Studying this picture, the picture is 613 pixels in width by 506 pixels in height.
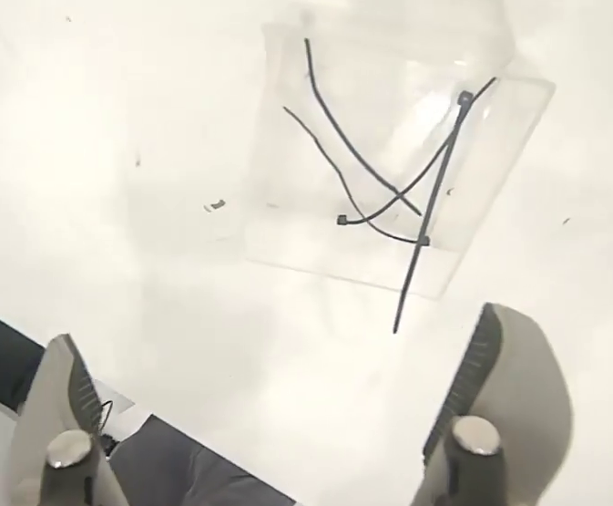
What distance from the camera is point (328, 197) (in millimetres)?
216

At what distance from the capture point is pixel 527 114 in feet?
0.62

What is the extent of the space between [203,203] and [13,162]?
103mm

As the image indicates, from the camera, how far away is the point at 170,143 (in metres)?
0.21

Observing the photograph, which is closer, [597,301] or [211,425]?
[597,301]

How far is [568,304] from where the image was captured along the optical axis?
0.788 ft

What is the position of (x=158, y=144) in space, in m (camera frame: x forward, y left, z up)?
(0.206, 0.067, 0.050)

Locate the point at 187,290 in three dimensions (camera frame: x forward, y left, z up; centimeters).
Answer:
(25.9, 6.9, -2.2)

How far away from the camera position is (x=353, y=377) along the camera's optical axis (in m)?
0.29

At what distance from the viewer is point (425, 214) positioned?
0.22 m

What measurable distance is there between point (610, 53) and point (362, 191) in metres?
0.10

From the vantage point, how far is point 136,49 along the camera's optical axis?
0.18 meters

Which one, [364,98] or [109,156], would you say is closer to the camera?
[364,98]

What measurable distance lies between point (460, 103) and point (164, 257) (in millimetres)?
161

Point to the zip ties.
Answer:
(400, 193)

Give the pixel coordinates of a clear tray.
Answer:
[451, 217]

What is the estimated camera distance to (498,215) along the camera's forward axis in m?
0.21

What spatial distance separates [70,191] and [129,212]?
0.109ft

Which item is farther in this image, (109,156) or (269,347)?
(269,347)
